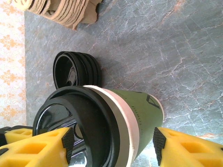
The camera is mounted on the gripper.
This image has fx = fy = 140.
Prompt: Would you say the cup at (139, 111) lies more than 30 cm from where the camera is?
Response: No.

Prompt: How far from the camera would you say the surface at (105, 145) is, in centimetres? Leave out the unit.
Response: 9.4

Prompt: Report the depth value at the surface at (127, 26). (in centimetres) Leave out the unit.
Response: 22.8

Prompt: Give the depth of the surface at (79, 143) relative to the camera. (in centimetres) Leave out the unit.
Response: 10.3

Prompt: Please verify whether the lens is less than 9 cm from the surface at (191, 55).
Response: No.

Prompt: Depth reading at the surface at (3, 51), in centimetres? Leave out the unit.
Response: 53.2

Prompt: Compute the norm of the vector from the surface at (105, 145) to the surface at (127, 26). (in centimetres) Leave out the unit.
Response: 19.4

Prompt: depth check: the surface at (182, 129) beyond the surface at (76, 135)?
Response: Yes.

